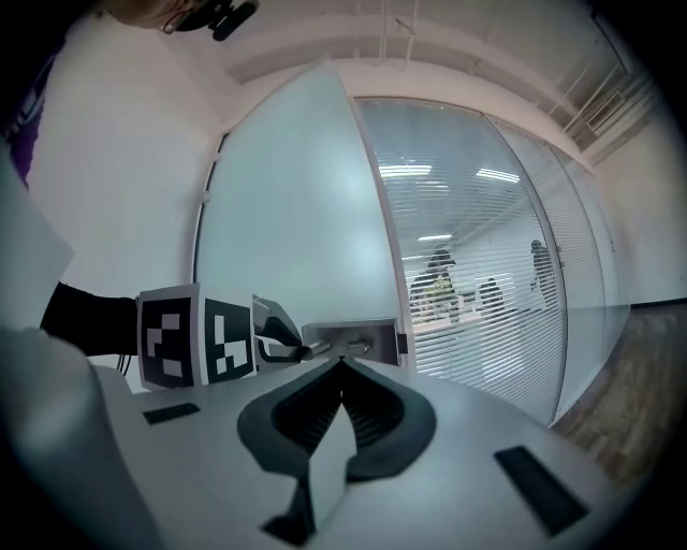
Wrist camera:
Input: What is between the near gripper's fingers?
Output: The near gripper doesn't appear to be holding any object between its dark fingers.
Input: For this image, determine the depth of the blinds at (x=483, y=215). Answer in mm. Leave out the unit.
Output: 588
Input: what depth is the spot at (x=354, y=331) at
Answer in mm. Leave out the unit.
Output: 248
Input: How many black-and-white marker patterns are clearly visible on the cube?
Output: Two
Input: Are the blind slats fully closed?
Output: No, the slats are open enough to see into the room behind them.
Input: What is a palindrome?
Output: A palindrome is a word or phrase that reads the same forwards and backwards, such as "level".
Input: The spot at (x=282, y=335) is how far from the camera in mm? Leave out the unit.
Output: 223
